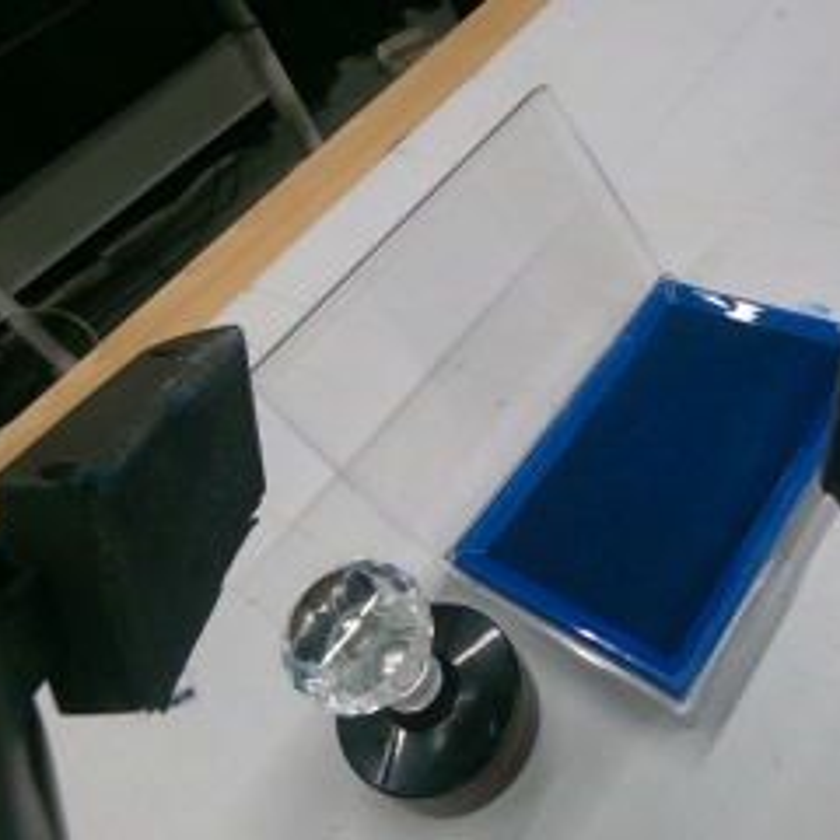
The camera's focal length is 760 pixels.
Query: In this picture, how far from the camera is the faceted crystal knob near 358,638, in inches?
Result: 6.4
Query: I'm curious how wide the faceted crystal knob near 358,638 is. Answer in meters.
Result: 0.033
